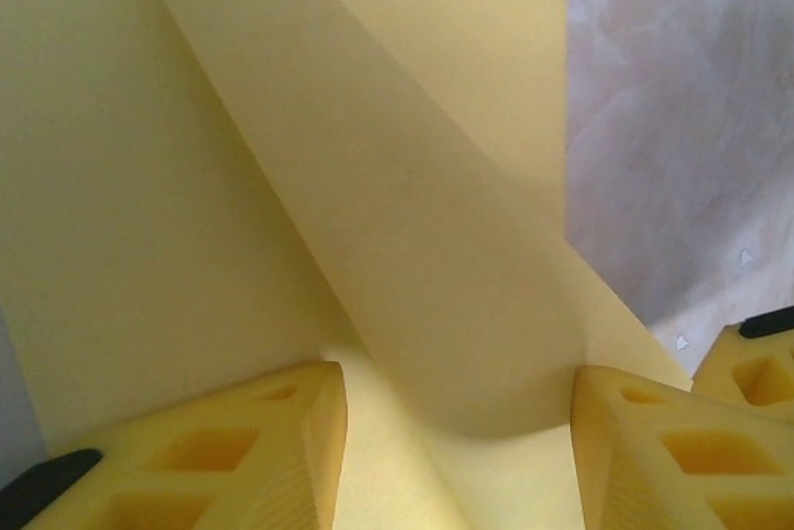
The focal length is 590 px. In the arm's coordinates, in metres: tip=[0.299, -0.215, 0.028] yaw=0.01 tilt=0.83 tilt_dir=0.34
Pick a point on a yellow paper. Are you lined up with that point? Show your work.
Yellow paper: pixel (470, 300)
Spot straight below the gripper: (457, 394)
Error right in the picture ≈ 0.000 m
Error up in the picture ≈ 0.017 m
Picture right, in the arm's axes = (cos(yaw), sin(yaw)) = (cos(0.01), sin(0.01)) = (1.000, 0.010)
Picture up, in the arm's axes = (-sin(yaw), cos(yaw)) = (-0.010, 1.000)
Move = error right * picture right + error up * picture up = 0.000 * (1.000, 0.010) + 0.017 * (-0.010, 1.000) = (0.000, 0.017) m
Goal = tip + move = (0.299, -0.215) + (0.000, 0.017) = (0.299, -0.198) m
Length of the move = sqrt(0.000^2 + 0.017^2) = 0.017 m
Lined up (within 0.02 m)? 0.017 < 0.02, so yes
